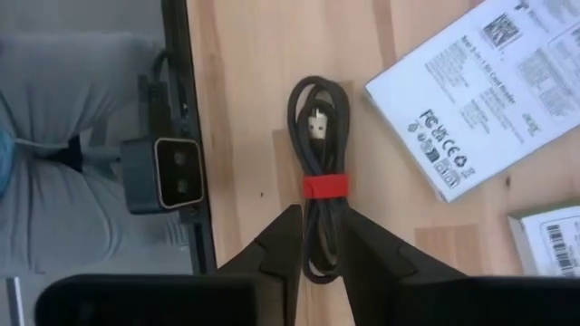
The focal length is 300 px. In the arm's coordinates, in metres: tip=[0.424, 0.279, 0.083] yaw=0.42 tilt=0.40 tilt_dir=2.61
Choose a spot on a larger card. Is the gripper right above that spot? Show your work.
Larger card: at (476, 100)
Spot straight below the gripper: (336, 192)
Offset right in the image ≈ 0.076 m
Offset up in the image ≈ 0.053 m
Image right, in the arm's axes = (cos(yaw), sin(yaw)) = (cos(0.42), sin(0.42)) = (0.913, 0.408)
Image up, in the arm's axes = (-sin(yaw), cos(yaw)) = (-0.408, 0.913)
Move = offset right × image right + offset up × image up = 0.076 × (0.913, 0.408) + 0.053 × (-0.408, 0.913) = (0.048, 0.079) m
Target = tip + move = (0.424, 0.279) + (0.048, 0.079) = (0.472, 0.358) m
Distance to move = √(0.048² + 0.079²) = 0.092 m
Lined up (within 0.02 m)? 0.092 ≥ 0.02, so no
